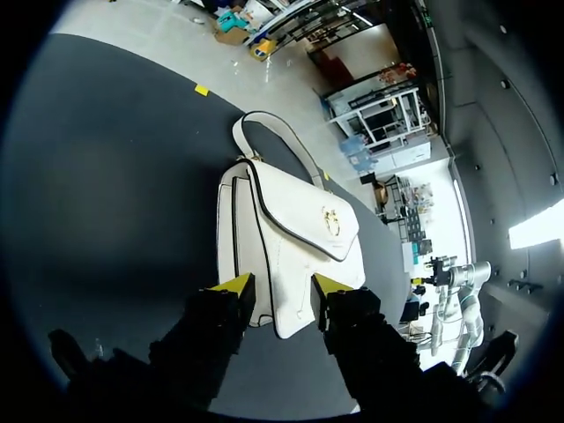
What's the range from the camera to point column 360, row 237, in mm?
458
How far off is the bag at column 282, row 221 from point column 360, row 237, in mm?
392
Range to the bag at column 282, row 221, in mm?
131
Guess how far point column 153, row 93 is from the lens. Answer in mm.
123
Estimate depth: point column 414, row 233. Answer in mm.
4399
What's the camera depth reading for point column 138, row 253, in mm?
100
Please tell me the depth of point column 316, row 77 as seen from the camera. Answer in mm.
3615
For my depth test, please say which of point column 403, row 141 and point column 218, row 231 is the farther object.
point column 403, row 141
